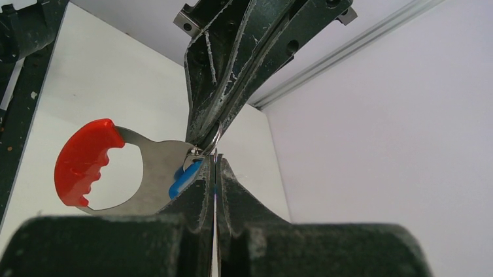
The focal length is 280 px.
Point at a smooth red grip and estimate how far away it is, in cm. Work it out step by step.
Pixel: (82, 160)
Endpoints: (63, 147), (99, 169)
Apparent size = √((99 − 63)² + (169 − 147)²) = 42 px
True size ≈ 2.5 cm
Depth = focal length × true size ÷ apparent size = 280 × 2.5 ÷ 42 = 16.7 cm
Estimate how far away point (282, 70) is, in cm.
93.7
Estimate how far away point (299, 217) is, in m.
0.832
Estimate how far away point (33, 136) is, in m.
0.424
